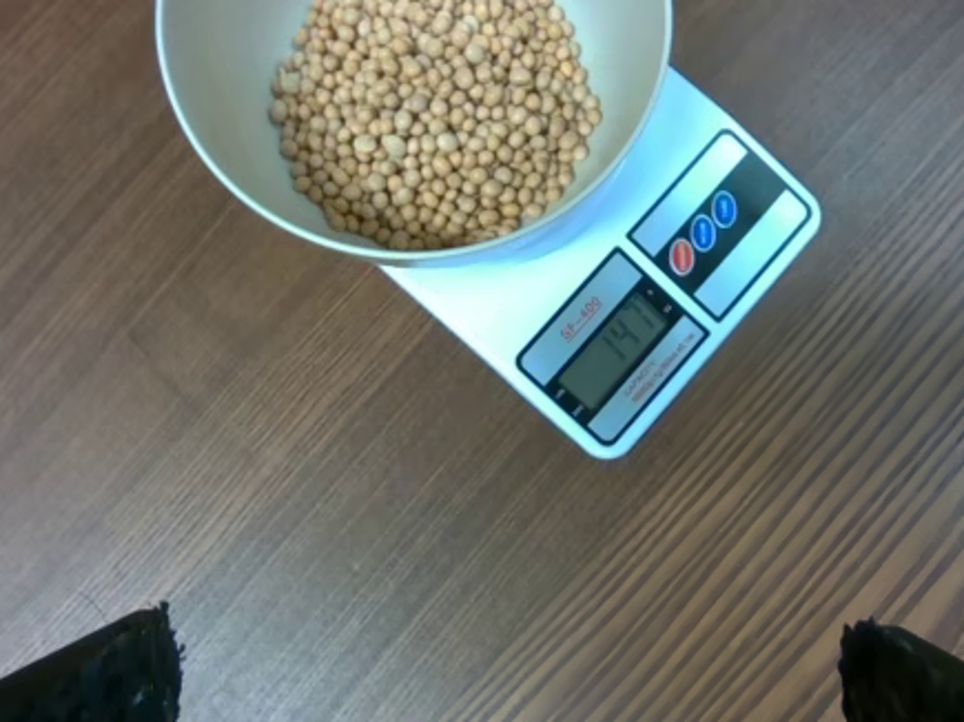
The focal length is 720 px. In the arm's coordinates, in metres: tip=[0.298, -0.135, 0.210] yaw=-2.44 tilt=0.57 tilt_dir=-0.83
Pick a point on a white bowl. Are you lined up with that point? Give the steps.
White bowl: pixel (224, 36)
Going straight down, the gripper lands at: (540, 535)
Offset right in the picture ~ -0.111 m
Offset up in the picture ~ 0.179 m
Picture right, in the arm's axes = (cos(yaw), sin(yaw)) = (cos(-2.44), sin(-2.44)) = (-0.764, -0.645)
Picture up, in the arm's axes = (-sin(yaw), cos(yaw)) = (0.645, -0.764)
Move = offset right * picture right + offset up * picture up = -0.111 * (-0.764, -0.645) + 0.179 * (0.645, -0.764) = (0.200, -0.065) m
New position = tip + move = (0.298, -0.135) + (0.200, -0.065) = (0.498, -0.200) m
Length of the move = sqrt(0.200**2 + (-0.065)**2) = 0.210 m
Lined up (within 0.02 m)? 0.210 >= 0.02, so no
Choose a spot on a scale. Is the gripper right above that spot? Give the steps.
Scale: pixel (599, 320)
Going straight down, the gripper lands at: (540, 535)
Offset right in the picture ~ 0.025 m
Offset up in the picture ~ 0.092 m
Picture right, in the arm's axes = (cos(yaw), sin(yaw)) = (cos(-2.44), sin(-2.44)) = (-0.764, -0.645)
Picture up, in the arm's axes = (-sin(yaw), cos(yaw)) = (0.645, -0.764)
Move = offset right * picture right + offset up * picture up = 0.025 * (-0.764, -0.645) + 0.092 * (0.645, -0.764) = (0.040, -0.086) m
New position = tip + move = (0.298, -0.135) + (0.040, -0.086) = (0.338, -0.221) m
Length of the move = sqrt(0.040**2 + (-0.086)**2) = 0.095 m
Lined up (within 0.02 m)? 0.095 >= 0.02, so no
